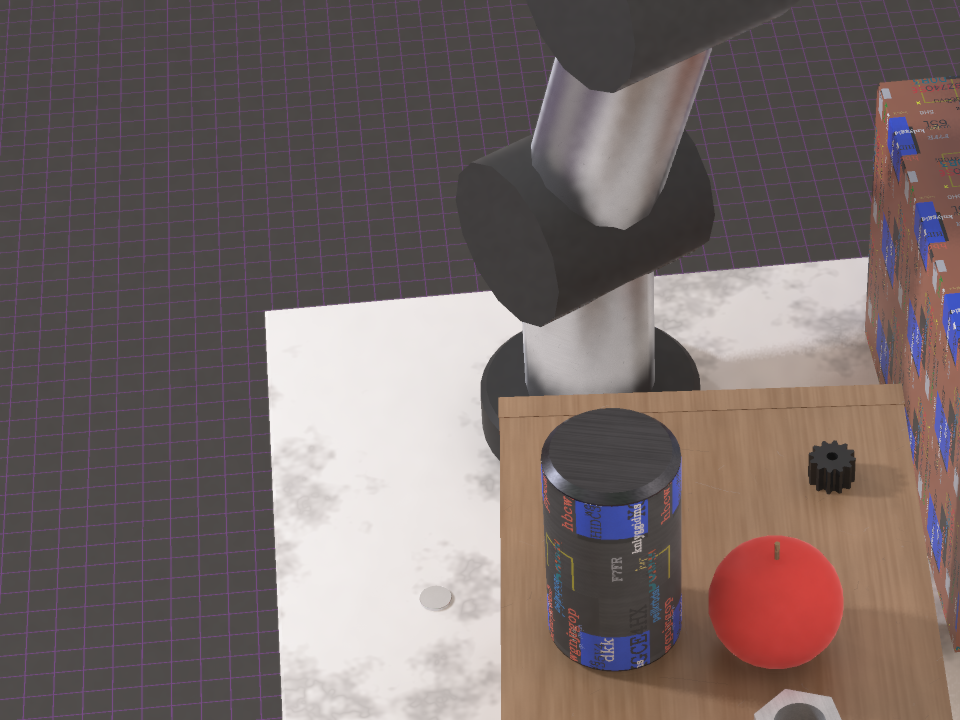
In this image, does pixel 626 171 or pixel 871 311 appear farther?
pixel 871 311

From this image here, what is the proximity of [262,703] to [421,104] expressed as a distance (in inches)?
38.59

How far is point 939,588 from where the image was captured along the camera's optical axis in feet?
5.683

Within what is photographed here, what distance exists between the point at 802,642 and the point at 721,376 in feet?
1.603

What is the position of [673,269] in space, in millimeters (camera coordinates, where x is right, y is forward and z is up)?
(220, 3379, 103)

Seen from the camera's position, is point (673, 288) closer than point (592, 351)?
No

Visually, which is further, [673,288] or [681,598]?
[673,288]

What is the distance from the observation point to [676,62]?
1.553 metres

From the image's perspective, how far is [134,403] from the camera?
3.253 meters

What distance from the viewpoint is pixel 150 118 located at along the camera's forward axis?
3.640 meters

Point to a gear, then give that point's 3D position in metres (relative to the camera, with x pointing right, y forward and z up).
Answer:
(831, 467), at (0.181, 1.531, -0.055)

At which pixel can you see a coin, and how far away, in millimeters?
(435,598), 1753 millimeters

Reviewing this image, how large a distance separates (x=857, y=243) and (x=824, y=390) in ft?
5.982

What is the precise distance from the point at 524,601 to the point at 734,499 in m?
0.129

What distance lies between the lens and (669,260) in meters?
1.747

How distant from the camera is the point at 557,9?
1.554 meters

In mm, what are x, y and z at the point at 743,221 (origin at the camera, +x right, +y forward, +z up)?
(305, 3437, 160)

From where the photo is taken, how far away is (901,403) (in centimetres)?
158.7

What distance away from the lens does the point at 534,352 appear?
5.892 ft
